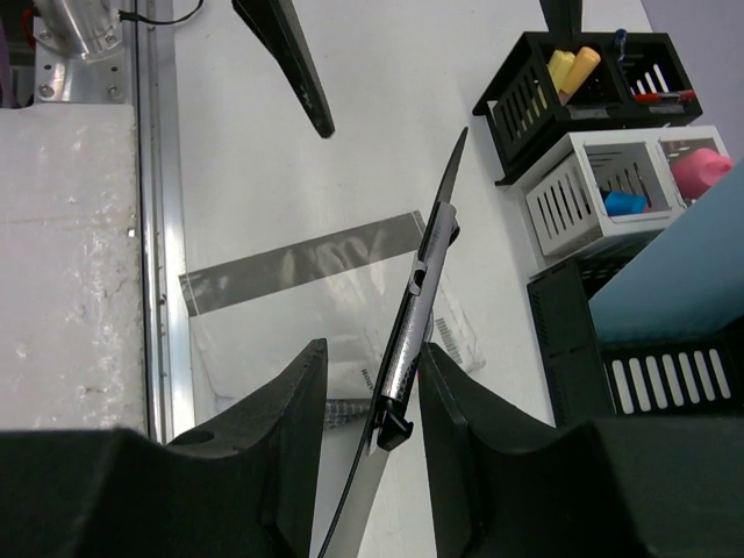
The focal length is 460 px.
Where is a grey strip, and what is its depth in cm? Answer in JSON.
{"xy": [257, 276], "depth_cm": 44.6}
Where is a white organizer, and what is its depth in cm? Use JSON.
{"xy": [570, 223], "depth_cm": 45.8}
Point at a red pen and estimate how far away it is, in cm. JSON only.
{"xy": [675, 95], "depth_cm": 48.0}
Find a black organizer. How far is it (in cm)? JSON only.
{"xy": [528, 119], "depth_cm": 48.6}
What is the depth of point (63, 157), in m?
0.434
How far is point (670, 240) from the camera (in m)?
0.350
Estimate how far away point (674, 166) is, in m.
0.447
